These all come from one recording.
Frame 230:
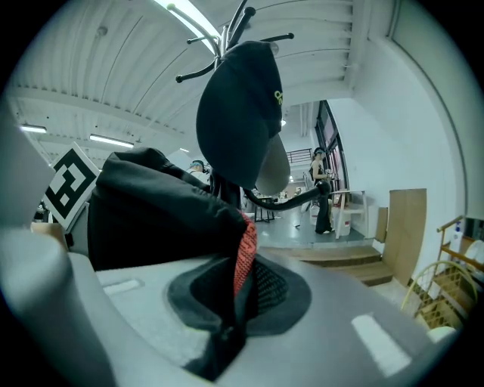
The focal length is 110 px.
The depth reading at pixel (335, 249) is 125cm.
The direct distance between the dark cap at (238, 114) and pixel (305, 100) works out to 232cm.
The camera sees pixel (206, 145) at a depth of 9cm.
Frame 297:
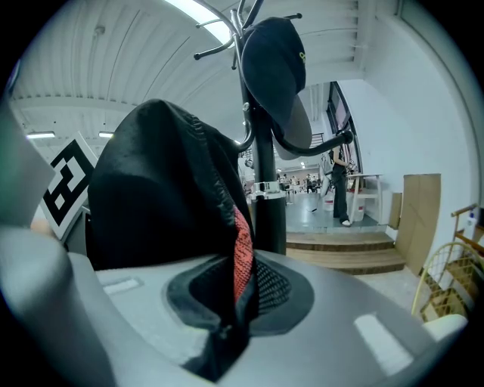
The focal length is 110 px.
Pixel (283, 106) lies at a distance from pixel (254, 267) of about 17cm.
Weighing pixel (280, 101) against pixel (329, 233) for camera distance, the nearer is pixel (280, 101).
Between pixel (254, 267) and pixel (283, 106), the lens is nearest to pixel (254, 267).
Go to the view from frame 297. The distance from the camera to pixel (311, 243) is 130cm.
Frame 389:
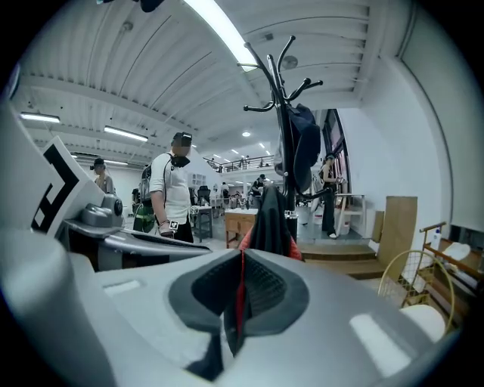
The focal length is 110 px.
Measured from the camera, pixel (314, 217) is 254cm away.
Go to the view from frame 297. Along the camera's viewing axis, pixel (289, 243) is 144cm out.
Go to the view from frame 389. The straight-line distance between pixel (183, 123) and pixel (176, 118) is 25cm.
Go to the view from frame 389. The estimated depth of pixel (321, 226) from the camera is 219cm.
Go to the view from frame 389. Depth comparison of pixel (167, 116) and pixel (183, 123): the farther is pixel (183, 123).
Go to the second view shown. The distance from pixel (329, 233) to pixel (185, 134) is 196cm.
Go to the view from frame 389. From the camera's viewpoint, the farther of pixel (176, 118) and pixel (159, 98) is pixel (176, 118).
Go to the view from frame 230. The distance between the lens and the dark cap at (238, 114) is 9cm.
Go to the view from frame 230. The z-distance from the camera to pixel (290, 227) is 245cm.
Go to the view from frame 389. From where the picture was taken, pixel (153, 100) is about 150cm away.
